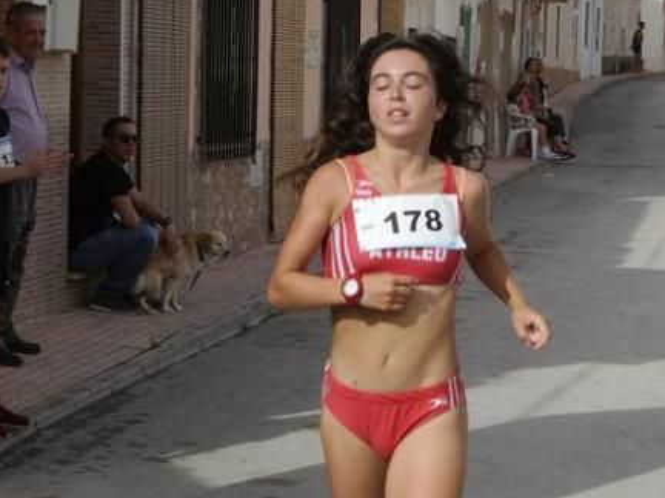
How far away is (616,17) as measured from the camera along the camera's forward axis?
246 feet

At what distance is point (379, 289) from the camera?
4.32 metres

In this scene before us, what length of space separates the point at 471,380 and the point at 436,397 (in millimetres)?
6435

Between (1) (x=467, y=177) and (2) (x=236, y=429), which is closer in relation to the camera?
(1) (x=467, y=177)

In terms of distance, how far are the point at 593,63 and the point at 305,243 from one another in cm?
6408

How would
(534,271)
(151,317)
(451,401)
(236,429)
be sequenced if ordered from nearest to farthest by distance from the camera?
(451,401) < (236,429) < (151,317) < (534,271)

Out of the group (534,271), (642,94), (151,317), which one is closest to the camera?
(151,317)

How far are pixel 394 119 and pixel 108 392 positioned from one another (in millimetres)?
5850

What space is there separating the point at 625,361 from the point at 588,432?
7.83ft

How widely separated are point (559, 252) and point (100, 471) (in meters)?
10.7

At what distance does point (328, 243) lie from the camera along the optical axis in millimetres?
4635

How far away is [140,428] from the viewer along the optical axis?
9.30m

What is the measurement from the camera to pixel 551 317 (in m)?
13.7

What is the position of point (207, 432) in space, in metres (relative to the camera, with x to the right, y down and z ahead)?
(-0.60, 0.88, 9.22)

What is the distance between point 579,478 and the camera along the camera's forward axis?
27.1 ft

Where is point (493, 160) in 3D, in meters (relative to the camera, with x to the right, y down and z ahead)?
(2.63, -1.45, 31.48)

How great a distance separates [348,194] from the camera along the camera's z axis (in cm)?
459

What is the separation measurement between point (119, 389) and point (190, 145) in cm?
557

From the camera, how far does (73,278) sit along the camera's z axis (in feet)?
42.5

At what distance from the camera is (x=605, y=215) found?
22.5 meters

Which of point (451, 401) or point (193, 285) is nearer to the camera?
point (451, 401)

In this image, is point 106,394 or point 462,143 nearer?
point 462,143

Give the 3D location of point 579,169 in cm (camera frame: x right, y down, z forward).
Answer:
(390, -125, 3038)
